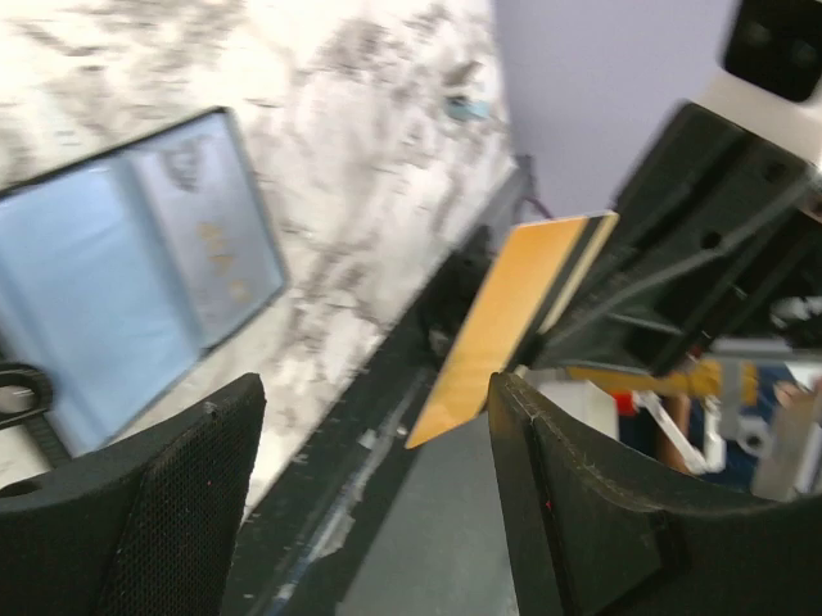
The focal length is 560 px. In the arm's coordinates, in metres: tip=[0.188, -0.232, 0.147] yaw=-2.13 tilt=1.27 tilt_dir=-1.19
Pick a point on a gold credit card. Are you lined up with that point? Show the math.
Gold credit card: pixel (550, 250)
Spot straight below the gripper: (75, 366)
Offset right in the image ≈ 0.030 m
Offset up in the image ≈ 0.037 m
Image right, in the arm's axes = (cos(yaw), sin(yaw)) = (cos(-2.13), sin(-2.13)) = (-0.531, -0.848)
Image up, in the arm's axes = (-sin(yaw), cos(yaw)) = (0.848, -0.531)
Move = offset right × image right + offset up × image up = 0.030 × (-0.531, -0.848) + 0.037 × (0.848, -0.531) = (0.015, -0.045) m
Goal = tip + move = (0.188, -0.232) + (0.015, -0.045) = (0.203, -0.277) m
Distance to move = √(0.015² + (-0.045)²) = 0.047 m
Lined up (within 0.02 m)? 0.047 ≥ 0.02, so no
